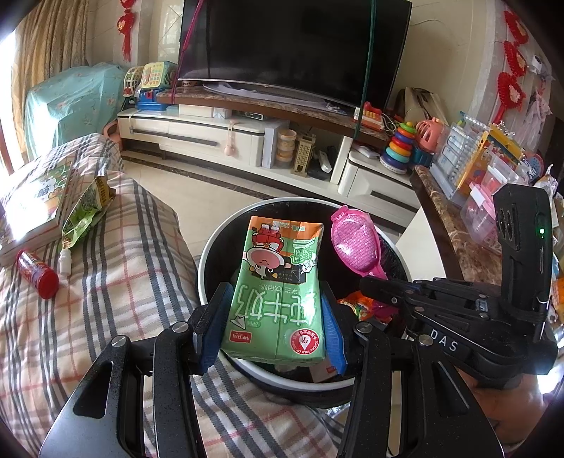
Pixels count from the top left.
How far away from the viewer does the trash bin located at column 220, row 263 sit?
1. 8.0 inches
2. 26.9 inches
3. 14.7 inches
1

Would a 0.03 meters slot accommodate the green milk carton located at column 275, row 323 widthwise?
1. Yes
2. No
2

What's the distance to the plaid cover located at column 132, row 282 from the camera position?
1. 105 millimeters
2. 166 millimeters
2

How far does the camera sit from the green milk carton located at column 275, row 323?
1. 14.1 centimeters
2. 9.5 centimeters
2

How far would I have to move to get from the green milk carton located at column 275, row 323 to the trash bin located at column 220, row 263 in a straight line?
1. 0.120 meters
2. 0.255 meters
1

